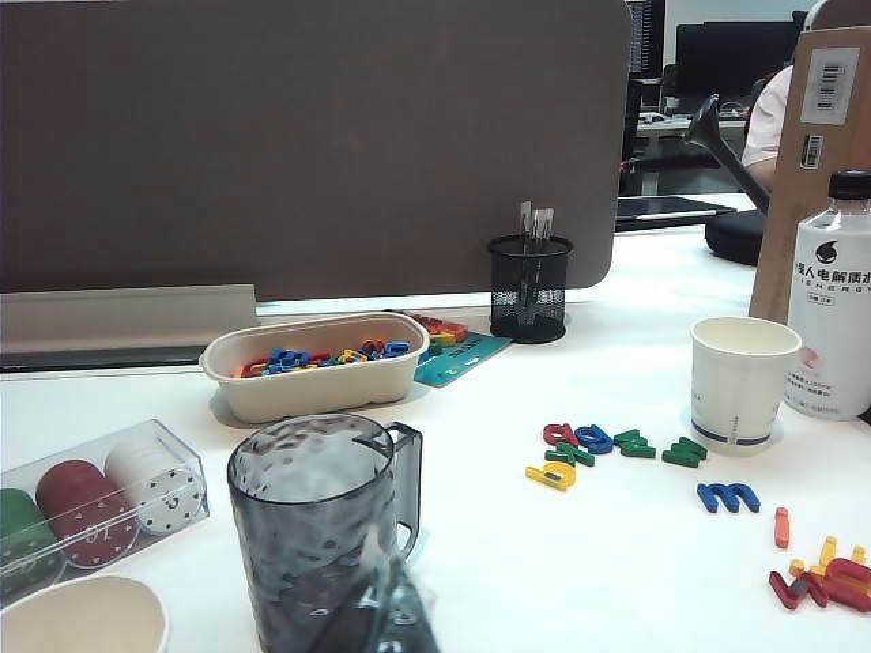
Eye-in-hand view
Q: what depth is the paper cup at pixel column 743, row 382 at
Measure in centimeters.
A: The camera is 42.1cm from the paper cup at pixel column 743, row 382.
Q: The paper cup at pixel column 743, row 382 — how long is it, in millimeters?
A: Maybe 96mm.
